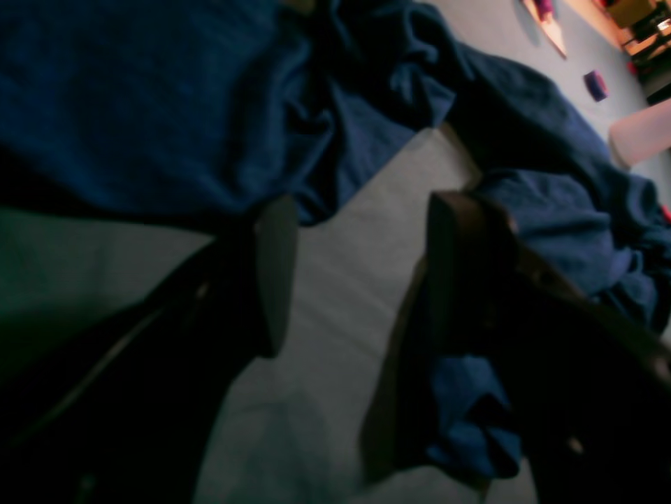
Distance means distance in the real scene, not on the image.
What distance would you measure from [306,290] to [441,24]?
0.562 feet

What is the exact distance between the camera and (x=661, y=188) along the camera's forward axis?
0.637 m

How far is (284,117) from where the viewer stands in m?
0.173

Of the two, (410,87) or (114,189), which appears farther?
(410,87)

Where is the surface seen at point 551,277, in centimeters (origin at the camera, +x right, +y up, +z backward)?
(4.5, -0.5, -7.4)

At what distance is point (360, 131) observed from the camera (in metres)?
0.191

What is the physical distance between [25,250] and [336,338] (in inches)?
3.87

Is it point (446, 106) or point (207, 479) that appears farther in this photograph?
point (446, 106)

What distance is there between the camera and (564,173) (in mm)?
260

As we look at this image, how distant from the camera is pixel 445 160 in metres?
0.237

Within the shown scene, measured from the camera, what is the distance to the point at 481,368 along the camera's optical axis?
0.176 m

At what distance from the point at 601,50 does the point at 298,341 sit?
0.916 metres

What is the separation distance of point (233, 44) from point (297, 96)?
0.033m

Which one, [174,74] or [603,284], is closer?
[174,74]

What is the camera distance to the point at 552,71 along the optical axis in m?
0.458

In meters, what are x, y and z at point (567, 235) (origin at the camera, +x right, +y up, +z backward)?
(0.149, 0.011, -0.229)

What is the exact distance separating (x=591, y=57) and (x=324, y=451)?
2.617 ft

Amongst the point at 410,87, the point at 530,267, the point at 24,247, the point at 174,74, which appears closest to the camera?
the point at 530,267

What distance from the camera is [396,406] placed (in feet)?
0.508

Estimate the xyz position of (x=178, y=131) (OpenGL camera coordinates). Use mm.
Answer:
(-54, 42, -140)

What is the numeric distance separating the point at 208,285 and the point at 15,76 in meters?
0.092

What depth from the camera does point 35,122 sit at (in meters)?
0.114

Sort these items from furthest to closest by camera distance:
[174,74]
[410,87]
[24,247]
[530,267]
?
[410,87] > [174,74] > [24,247] > [530,267]
